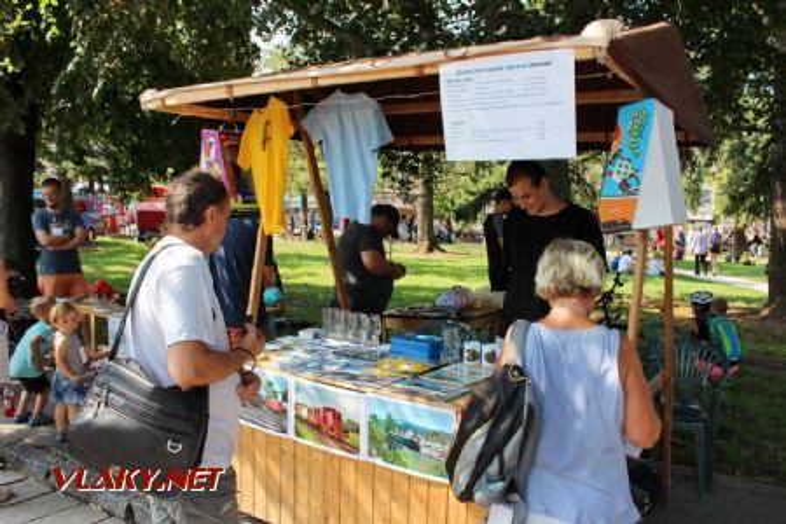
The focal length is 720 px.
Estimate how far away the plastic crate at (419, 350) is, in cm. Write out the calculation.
Endpoints: (389, 342), (442, 350)
Real size ≈ 30.1 cm
Apparent size = sqrt((442 - 389)^2 + (350 - 342)^2) = 54 px
Distance = focal length * real size / apparent size = 720 * 30.1 / 54 = 401.3 cm
